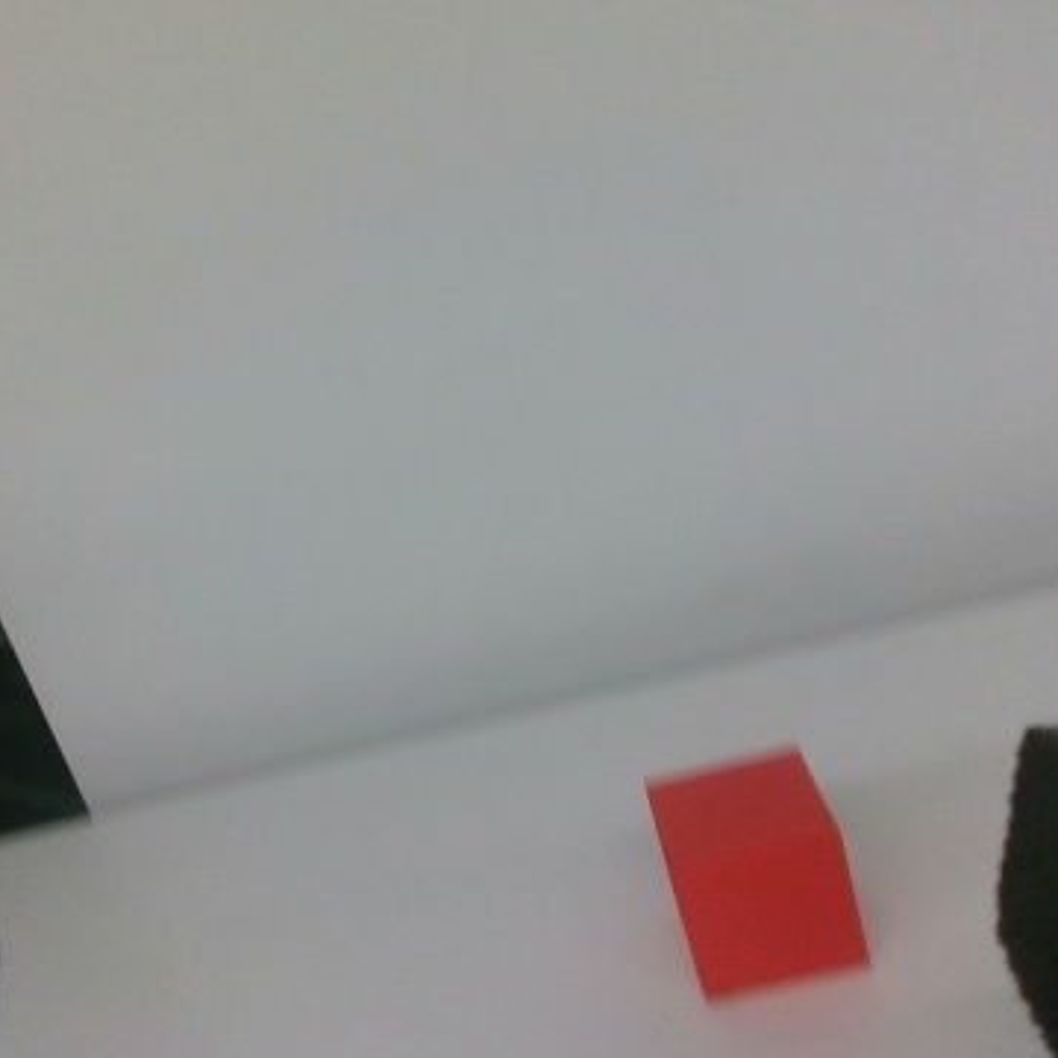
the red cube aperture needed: 5 cm
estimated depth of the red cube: 38 cm
